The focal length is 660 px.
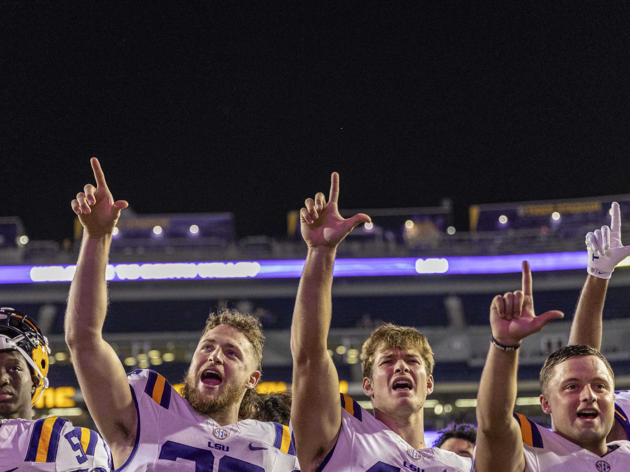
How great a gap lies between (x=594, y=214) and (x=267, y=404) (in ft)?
93.1

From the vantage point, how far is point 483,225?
30.8 metres

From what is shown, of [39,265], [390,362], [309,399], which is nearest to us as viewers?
[309,399]

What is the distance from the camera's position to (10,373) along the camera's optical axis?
3636 mm

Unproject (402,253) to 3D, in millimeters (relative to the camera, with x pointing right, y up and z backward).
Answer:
(3602, -716, -26923)

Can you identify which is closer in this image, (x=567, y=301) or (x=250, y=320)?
(x=250, y=320)

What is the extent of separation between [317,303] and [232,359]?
2.92 feet

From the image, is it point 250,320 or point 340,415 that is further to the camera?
point 250,320

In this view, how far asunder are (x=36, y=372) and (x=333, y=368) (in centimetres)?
190

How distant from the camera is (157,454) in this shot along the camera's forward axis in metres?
3.13

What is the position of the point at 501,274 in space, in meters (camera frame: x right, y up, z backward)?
(7.61, -1.59, -26.88)

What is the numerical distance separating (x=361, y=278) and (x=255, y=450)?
24.2 metres

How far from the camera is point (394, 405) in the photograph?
11.2ft

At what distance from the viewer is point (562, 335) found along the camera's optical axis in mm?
25647

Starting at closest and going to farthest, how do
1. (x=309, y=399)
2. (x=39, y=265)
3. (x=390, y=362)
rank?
(x=309, y=399)
(x=390, y=362)
(x=39, y=265)

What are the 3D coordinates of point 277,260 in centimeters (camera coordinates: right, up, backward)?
(-151, -99, -2659)

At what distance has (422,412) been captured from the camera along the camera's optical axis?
12.1 feet

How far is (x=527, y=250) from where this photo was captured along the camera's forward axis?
26.5m

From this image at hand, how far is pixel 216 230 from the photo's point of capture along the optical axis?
3010 cm

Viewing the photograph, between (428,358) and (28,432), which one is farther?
(428,358)

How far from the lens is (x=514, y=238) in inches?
1114

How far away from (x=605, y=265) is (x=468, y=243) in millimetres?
23971

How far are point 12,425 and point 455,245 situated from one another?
1001 inches
